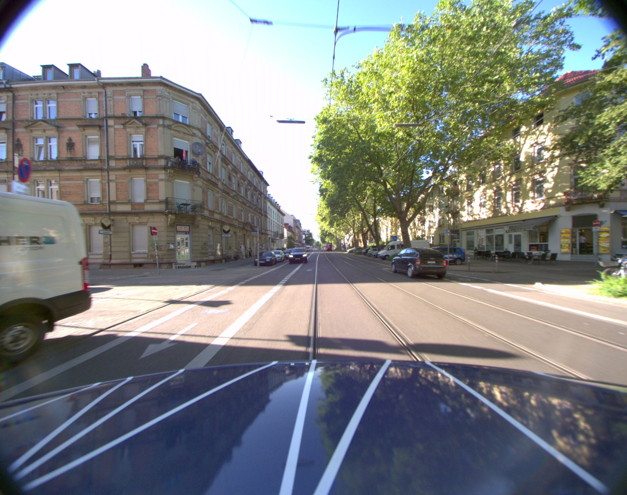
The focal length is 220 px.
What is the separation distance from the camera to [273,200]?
5532cm

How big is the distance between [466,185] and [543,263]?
58.2 ft

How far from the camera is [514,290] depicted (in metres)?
8.22

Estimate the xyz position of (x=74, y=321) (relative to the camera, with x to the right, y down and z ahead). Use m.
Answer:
(-4.32, 1.28, 3.96)

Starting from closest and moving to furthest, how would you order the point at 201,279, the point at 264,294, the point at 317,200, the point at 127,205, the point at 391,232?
the point at 264,294 → the point at 201,279 → the point at 127,205 → the point at 317,200 → the point at 391,232

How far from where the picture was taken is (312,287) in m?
9.16

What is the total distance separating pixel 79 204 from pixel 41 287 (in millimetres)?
21480

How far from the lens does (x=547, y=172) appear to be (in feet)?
66.8

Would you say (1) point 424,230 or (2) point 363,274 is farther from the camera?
(1) point 424,230

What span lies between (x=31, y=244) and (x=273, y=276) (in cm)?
1055

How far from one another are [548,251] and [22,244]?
98.1 feet

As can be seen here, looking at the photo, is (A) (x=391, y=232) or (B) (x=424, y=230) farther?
(A) (x=391, y=232)

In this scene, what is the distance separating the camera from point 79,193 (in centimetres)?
1816

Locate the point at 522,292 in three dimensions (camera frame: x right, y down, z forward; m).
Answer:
(7.49, 1.54, 7.92)

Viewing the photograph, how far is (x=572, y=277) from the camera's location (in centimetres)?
1126

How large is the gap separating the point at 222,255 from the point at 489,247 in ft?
105

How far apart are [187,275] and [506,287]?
1702 cm

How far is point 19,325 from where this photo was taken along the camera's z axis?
342 cm

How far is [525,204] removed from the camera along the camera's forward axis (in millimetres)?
22571

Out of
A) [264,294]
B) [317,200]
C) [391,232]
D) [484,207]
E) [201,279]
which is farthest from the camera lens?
[391,232]

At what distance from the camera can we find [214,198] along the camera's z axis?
74.0 ft

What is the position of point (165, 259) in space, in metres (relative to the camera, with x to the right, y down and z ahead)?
(-12.20, 0.79, 18.00)
